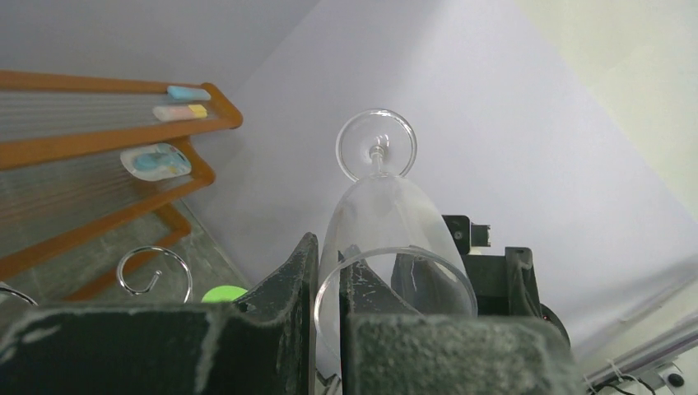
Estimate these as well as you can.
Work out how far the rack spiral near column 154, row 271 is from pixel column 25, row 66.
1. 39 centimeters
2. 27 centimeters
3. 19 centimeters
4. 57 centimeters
1
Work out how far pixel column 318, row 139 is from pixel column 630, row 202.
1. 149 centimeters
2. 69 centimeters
2
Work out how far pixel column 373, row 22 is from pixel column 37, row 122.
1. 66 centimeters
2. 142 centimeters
1
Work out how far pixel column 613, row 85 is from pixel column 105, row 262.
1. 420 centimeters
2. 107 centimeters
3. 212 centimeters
2
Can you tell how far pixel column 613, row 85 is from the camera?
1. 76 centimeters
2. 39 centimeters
1
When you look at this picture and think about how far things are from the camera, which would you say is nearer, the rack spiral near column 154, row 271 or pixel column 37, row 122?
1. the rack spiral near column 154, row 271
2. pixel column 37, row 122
2
